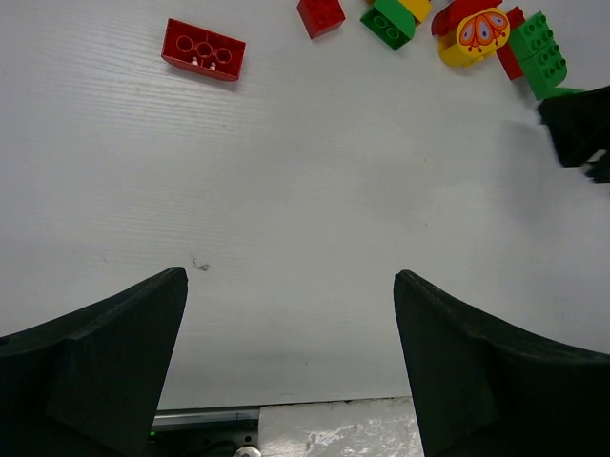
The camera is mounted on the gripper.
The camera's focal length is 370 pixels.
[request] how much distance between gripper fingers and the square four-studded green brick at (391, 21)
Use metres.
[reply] 0.291
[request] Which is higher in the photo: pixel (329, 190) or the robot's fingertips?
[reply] pixel (329, 190)
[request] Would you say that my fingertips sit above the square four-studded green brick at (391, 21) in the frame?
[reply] no
